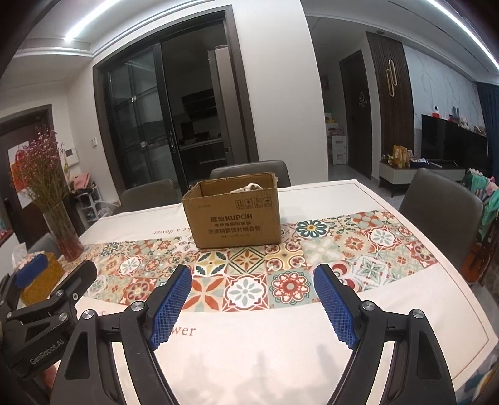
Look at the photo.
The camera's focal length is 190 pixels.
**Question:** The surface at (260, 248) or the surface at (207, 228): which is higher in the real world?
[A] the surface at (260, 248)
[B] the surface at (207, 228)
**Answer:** [B] the surface at (207, 228)

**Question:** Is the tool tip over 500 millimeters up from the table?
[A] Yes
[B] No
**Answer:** [B] No

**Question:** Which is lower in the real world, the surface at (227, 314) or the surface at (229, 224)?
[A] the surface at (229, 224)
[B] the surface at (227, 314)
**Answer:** [B] the surface at (227, 314)

